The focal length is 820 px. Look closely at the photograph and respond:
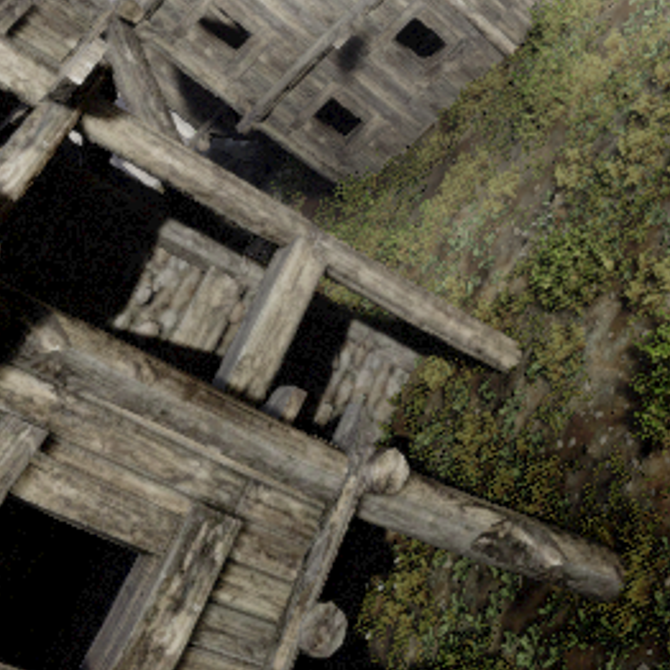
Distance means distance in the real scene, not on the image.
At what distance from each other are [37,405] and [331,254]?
4253mm

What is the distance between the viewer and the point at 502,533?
22.4 feet

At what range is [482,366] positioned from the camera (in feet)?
35.7

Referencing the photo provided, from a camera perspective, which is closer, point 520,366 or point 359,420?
point 359,420

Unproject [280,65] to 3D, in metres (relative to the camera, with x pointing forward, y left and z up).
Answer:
(15.68, 1.04, 5.20)

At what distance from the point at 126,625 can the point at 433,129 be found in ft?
40.1

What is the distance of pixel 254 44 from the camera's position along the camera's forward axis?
50.5 feet

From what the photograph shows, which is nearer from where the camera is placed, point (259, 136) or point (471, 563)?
point (471, 563)

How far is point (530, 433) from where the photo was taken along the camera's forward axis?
31.2 ft

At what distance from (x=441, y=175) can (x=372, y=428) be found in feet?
29.7

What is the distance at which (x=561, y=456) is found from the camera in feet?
29.3

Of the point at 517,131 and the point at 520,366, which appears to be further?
the point at 517,131

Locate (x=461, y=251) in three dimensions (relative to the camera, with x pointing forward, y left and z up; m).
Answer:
(12.56, -1.97, 1.28)

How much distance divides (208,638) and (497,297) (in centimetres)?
667

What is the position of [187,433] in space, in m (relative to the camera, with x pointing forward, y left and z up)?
(5.77, 0.85, -0.55)

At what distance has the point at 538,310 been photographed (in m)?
10.4

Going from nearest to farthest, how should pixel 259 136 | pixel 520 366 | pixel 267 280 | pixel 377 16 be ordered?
1. pixel 267 280
2. pixel 520 366
3. pixel 377 16
4. pixel 259 136

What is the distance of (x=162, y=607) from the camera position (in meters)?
5.54

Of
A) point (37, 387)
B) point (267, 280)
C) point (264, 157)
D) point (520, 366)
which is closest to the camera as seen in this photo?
point (37, 387)

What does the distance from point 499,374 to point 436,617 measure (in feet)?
9.15

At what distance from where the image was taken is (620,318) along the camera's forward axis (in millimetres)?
9041

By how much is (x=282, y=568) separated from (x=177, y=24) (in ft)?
39.8

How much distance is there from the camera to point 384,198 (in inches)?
635
